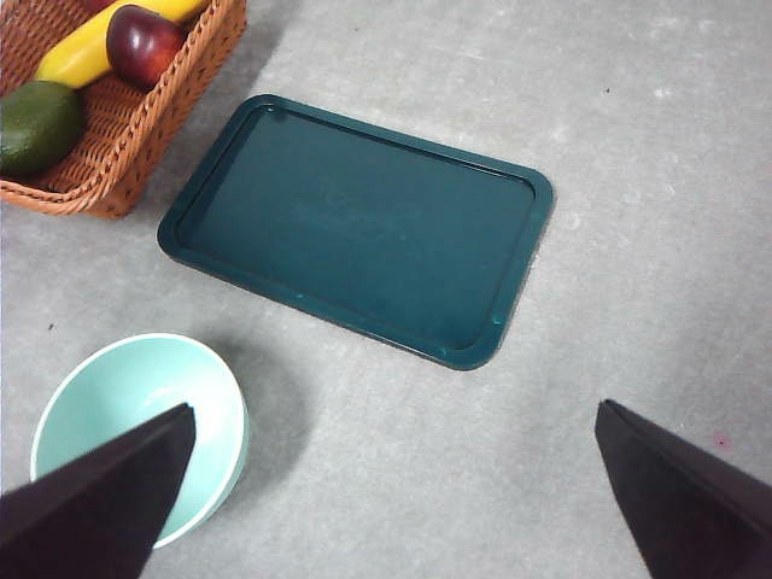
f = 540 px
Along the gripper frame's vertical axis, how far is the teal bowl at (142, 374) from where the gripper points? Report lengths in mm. down by 107 millimeters
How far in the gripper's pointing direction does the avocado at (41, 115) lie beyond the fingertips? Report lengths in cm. 34.1 centimeters
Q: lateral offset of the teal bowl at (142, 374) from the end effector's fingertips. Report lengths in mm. left by 163 millimeters
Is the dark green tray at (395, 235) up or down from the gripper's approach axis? down
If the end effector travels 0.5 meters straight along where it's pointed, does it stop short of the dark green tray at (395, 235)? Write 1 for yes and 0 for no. 0
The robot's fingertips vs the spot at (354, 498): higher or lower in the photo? higher
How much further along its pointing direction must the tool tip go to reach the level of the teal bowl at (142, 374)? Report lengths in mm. 203 millimeters
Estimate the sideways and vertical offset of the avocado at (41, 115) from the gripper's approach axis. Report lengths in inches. left by 10.9 inches, up by 1.7 inches
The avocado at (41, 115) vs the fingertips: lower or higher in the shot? higher
